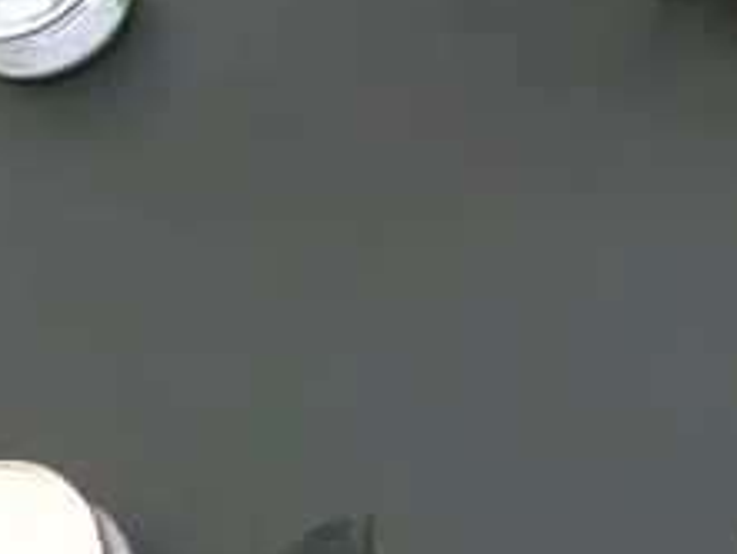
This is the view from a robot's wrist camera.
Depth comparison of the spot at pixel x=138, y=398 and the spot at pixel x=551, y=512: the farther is the spot at pixel x=138, y=398.
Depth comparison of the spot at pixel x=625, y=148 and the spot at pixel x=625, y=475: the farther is the spot at pixel x=625, y=148.
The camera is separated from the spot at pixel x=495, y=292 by 41.9 cm.
